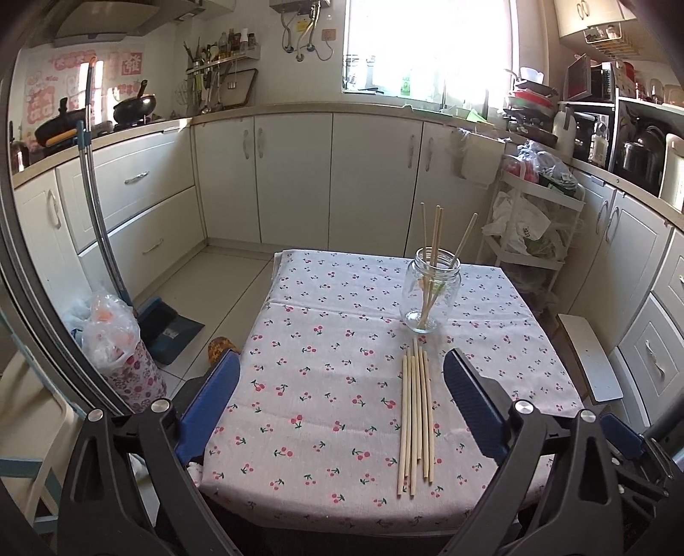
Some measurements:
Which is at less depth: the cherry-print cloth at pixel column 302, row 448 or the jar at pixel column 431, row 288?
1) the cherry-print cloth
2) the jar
1)
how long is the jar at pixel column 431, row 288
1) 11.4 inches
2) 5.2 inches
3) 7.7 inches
2)
